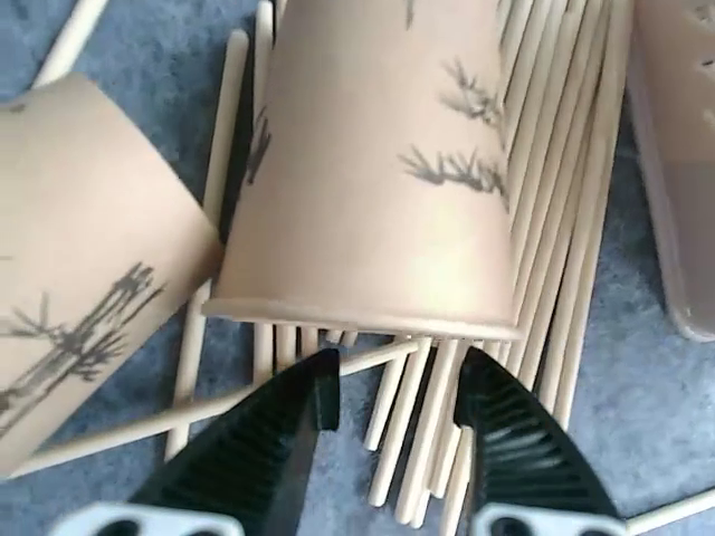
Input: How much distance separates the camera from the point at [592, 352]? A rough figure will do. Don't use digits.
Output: Nineteen centimetres.
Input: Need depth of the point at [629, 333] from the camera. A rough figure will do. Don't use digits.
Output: Twenty centimetres.
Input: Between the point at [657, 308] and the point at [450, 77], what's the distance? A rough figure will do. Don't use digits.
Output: Fourteen centimetres.
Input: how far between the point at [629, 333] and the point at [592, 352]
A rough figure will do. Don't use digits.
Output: Two centimetres.
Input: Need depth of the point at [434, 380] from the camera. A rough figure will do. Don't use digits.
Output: Seventeen centimetres.
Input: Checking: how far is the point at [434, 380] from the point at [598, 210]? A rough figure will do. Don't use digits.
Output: Eight centimetres.
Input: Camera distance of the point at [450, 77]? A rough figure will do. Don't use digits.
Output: Ten centimetres.
